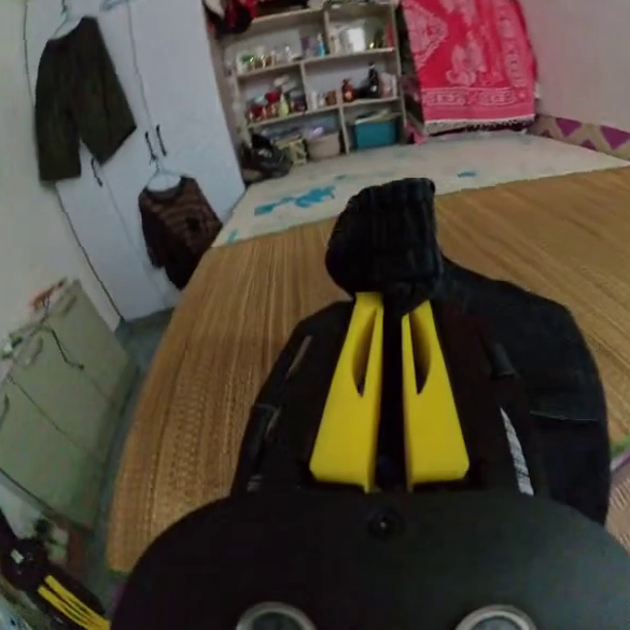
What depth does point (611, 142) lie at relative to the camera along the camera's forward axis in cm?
109.6

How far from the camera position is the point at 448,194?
3.128 feet

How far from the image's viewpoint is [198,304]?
0.77m

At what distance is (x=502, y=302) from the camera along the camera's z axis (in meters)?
0.35

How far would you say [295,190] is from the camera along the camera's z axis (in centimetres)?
149.7

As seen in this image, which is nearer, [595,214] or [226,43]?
[595,214]

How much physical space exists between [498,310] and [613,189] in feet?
3.48

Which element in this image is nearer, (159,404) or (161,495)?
(161,495)

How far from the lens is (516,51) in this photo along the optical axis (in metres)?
1.37

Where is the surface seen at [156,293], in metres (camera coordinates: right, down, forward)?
(-1.287, -0.150, 2.361)

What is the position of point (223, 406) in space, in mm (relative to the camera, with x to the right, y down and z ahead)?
(-150, 144, 481)

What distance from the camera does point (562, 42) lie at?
105.2 centimetres

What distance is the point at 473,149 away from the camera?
4.955 feet

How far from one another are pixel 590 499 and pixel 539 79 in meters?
2.70

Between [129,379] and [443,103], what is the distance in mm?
2922

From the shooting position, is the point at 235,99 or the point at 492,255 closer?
the point at 492,255

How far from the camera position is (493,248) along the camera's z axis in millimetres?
611

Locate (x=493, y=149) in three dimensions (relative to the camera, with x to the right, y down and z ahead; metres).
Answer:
(1.034, -1.009, 1.450)

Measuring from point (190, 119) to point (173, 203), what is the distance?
55.5cm

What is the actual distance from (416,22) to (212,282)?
2232 mm

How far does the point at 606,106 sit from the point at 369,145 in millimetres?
1806

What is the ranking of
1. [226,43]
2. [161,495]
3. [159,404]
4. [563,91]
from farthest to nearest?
[226,43]
[563,91]
[159,404]
[161,495]

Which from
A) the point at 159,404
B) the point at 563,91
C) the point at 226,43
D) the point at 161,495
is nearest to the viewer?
the point at 161,495
